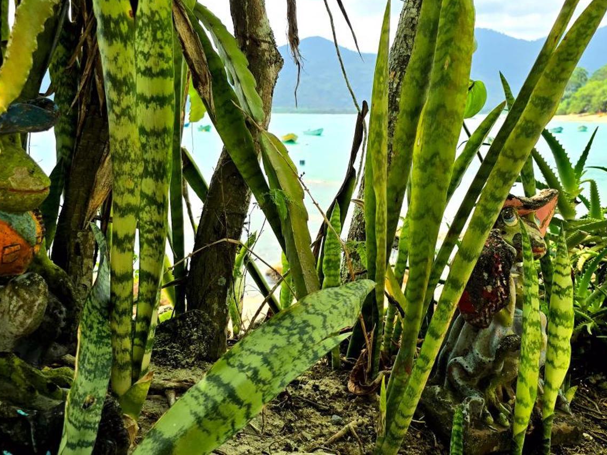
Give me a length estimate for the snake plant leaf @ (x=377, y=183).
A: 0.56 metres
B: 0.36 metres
A: 0.56 metres
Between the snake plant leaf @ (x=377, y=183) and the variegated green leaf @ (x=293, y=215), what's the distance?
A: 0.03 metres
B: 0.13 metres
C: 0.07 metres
B: 0.13 metres
